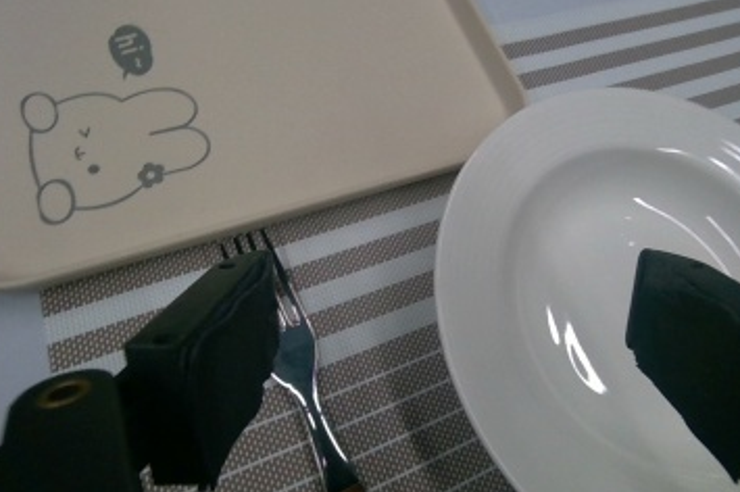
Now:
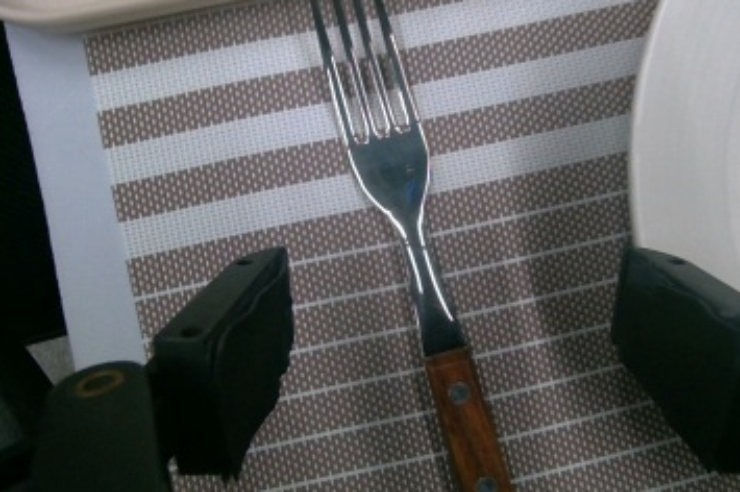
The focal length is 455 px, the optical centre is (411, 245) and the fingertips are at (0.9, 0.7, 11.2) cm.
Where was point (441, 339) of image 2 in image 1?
[341, 478]
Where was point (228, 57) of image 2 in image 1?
[159, 289]
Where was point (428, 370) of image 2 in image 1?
out of view
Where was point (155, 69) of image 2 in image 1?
[99, 305]
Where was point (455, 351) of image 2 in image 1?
[352, 487]
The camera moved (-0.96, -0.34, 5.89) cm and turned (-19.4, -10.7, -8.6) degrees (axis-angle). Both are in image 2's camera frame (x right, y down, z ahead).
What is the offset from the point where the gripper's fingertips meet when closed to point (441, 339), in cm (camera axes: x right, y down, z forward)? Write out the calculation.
In image 1: (341, 478)
Lens distortion: small
Without the rotation = (341, 478) rotated by (19.4, 10.7, 8.6) degrees = (410, 300)
Disparity in y = 300 - 339 = -39 px
Pixels from centre = 300 - 245 = 55 px
Depth = (focal length * move down - pixels from centre * move ahead) / disparity = (455 * (-0.34) - 55 * 5.89) / (-39) = (-154.7 - 323.95) / (-39) = -478.65 / (-39) = 12.3 cm
Right of the camera = (x - centre x) * depth / focal length = (441 - 411) * 12.3 / 455 = 0.8 cm
Down from the camera = (y - centre y) * depth / focal length = (339 - 245) * 12.3 / 455 = 2.5 cm
Offset = (right, down, depth) - fingertips = (0.8, 2.5, 12.3) - (0.9, 0.7, 11.2) = (-0.1, 1.8, 1.1) cm
If I closed now, would that point be between the fingertips? no
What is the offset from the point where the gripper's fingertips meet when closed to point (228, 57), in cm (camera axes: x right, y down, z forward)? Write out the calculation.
In image 1: (159, 289)
Lens distortion: small
Without the rotation = (159, 289) rotated by (19.4, 10.7, 8.6) degrees = (262, 105)
Disparity in y = 105 - 57 = 48 px
Pixels from centre = 105 - 245 = -140 px
Depth = (focal length * move down - pixels from centre * move ahead) / disparity = (455 * (-0.34) - (-140) * 5.89) / 48 = (-154.7 - (-824.6)) / 48 = 669.9 / 48 = 14.0 cm
Right of the camera = (x - centre x) * depth / focal length = (228 - 411) * 14.0 / 455 = -5.6 cm
Down from the camera = (y - centre y) * depth / focal length = (57 - 245) * 14.0 / 455 = -5.8 cm
Offset = (right, down, depth) - fingertips = (-5.6, -5.8, 14.0) - (0.9, 0.7, 11.2) = (-6.5, -6.5, 2.8) cm
If I closed now, would that point be between the fingertips? no
